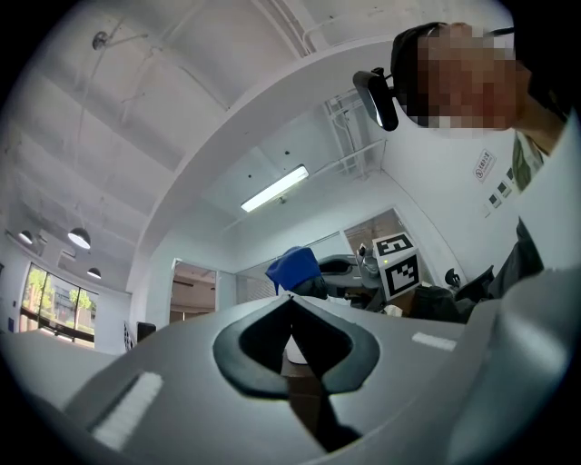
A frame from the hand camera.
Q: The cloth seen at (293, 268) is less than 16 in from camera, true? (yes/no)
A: Yes.
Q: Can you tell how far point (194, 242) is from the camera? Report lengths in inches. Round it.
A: The range from the camera to point (194, 242) is 101 in.
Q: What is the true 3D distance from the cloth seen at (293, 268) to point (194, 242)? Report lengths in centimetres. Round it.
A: The real-world distance between the cloth seen at (293, 268) and point (194, 242) is approximately 314 cm.
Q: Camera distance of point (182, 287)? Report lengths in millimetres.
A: Along the camera's viewing axis, point (182, 287) is 3331 mm out.
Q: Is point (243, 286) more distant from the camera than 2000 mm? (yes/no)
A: Yes.
